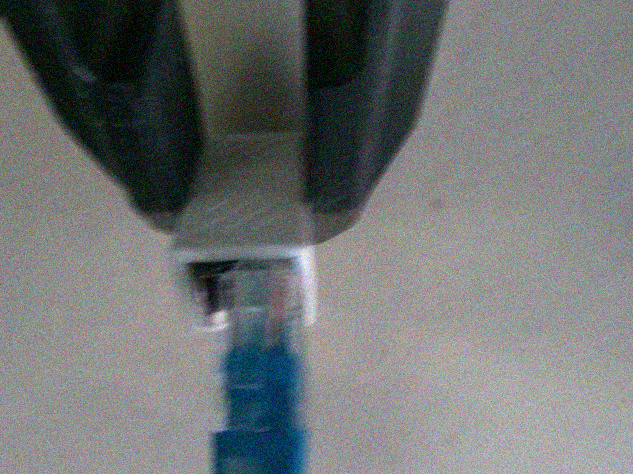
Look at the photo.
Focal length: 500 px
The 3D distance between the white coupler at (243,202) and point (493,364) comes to 8.3 centimeters.
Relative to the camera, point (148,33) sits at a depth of 6.5 centimeters.
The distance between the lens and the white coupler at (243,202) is 7.9 centimeters.
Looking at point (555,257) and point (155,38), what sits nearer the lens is point (155,38).
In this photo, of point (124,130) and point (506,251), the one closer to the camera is point (124,130).
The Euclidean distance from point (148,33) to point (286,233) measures 3.3 centimeters.
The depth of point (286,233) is 7.5 centimeters.
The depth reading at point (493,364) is 12.7 centimeters.
